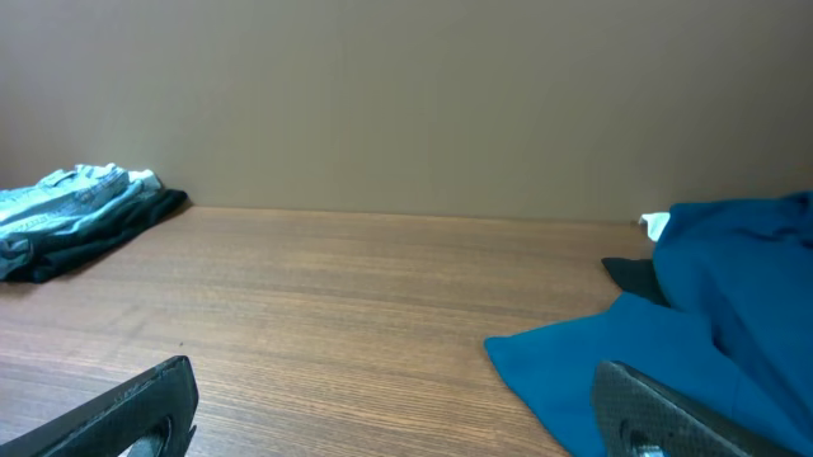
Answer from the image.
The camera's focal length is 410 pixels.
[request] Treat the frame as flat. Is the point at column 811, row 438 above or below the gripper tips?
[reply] The point at column 811, row 438 appears below the gripper tips in the frame.
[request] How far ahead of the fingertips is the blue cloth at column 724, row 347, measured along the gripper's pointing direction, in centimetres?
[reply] Still 20.2 cm.
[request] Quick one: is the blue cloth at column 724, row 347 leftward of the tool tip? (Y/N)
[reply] N
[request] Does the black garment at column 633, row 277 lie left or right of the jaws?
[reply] I'm going with right.
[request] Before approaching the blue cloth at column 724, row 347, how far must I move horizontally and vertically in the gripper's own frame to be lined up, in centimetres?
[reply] The sideways and vertical offset from the gripper's axis to the blue cloth at column 724, row 347 is 27.1 cm right and 16.4 cm down.
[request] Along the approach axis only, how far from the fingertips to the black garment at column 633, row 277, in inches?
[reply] 12.7 in in the pointing direction.
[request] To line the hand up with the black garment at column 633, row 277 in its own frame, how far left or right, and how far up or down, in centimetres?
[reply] It's 25.5 cm right and 16.8 cm down in the gripper's frame.
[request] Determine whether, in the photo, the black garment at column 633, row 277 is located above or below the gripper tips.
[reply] The black garment at column 633, row 277 appears above the gripper tips in the photo.
